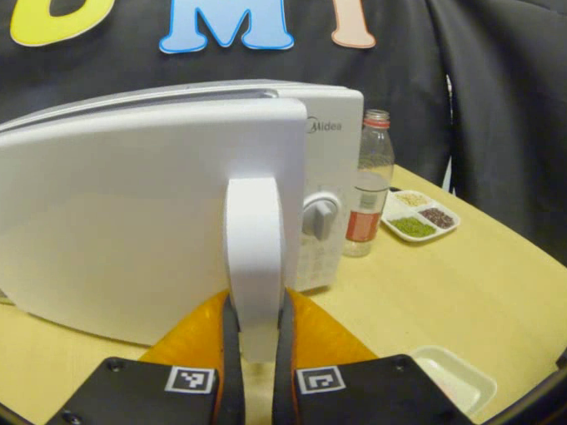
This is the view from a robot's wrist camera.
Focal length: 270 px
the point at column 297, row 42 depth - 59.9 centimeters
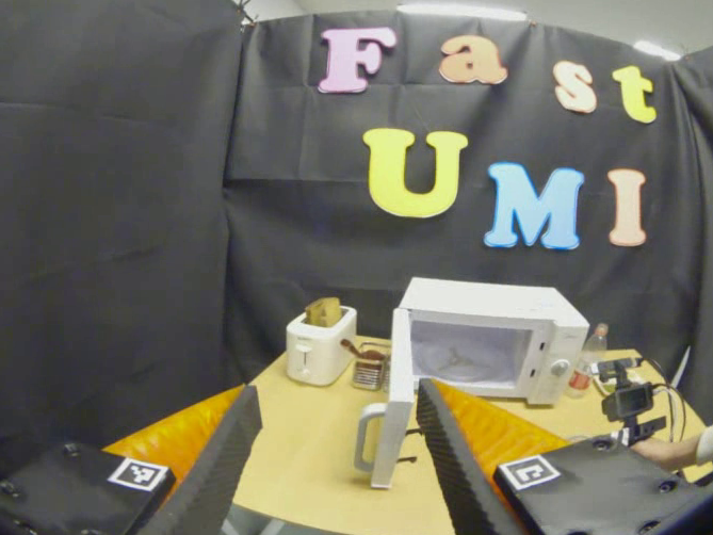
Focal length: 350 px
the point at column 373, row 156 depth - 108.9 centimeters
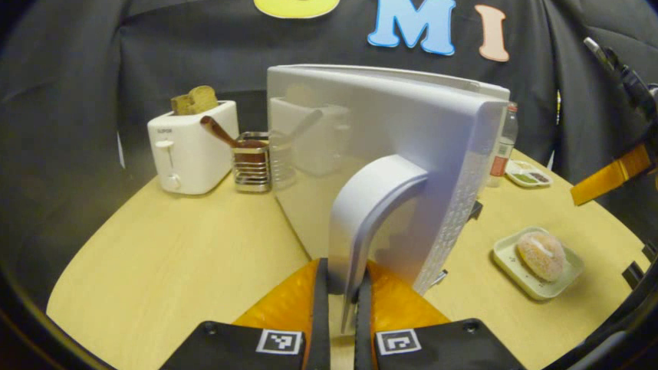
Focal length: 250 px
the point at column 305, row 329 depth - 8.1 centimeters
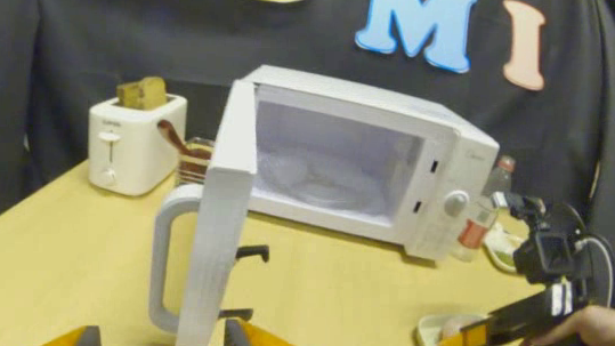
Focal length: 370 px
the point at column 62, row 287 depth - 36.1 centimeters
